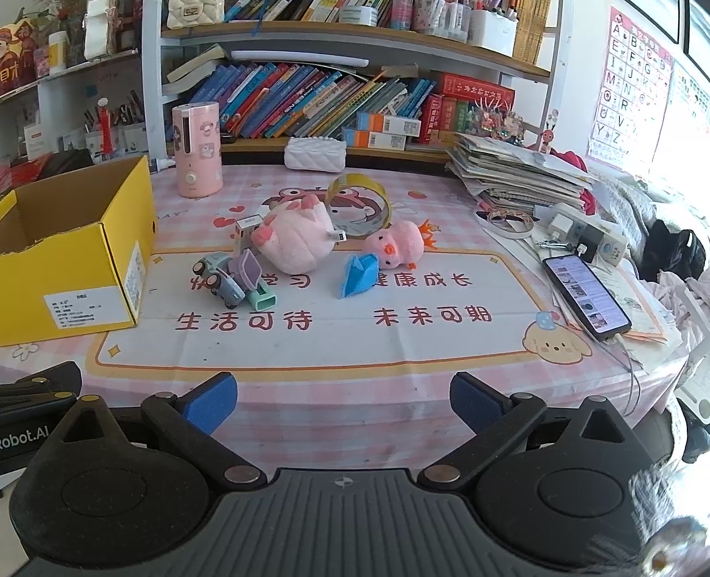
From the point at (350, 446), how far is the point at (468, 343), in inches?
roughly 6.0 in

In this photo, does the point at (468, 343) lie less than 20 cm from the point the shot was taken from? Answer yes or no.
no

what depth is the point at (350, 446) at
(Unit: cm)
27.4 cm.

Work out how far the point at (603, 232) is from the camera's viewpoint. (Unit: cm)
About 48.8 cm from the camera.

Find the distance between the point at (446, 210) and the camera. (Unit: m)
It's 0.590 m away.

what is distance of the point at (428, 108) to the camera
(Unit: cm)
Looks like 73.7 cm.

